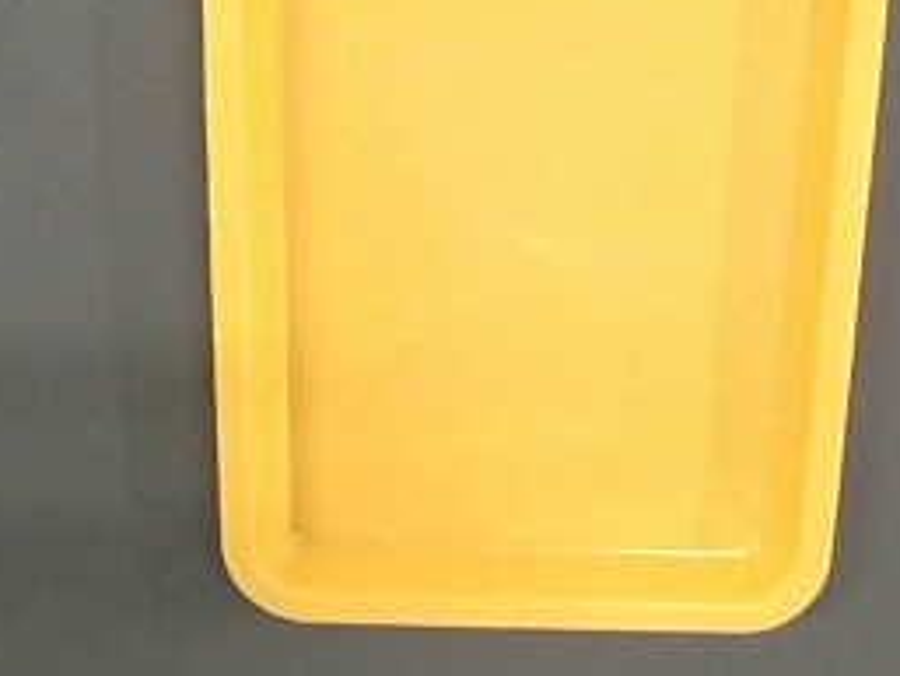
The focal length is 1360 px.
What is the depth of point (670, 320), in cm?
58.9
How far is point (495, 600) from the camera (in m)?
0.602
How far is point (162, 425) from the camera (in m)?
0.601
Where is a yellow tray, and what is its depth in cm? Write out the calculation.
Location: (548, 78)
Endpoints: (211, 219), (862, 235)
Span in the image = √((862 − 211)² + (235 − 219)²) = 651 px
Physical span ≈ 26.5 cm
Depth = focal length × physical span / span in the image = 1360 × 26.5 / 651 = 55.4 cm
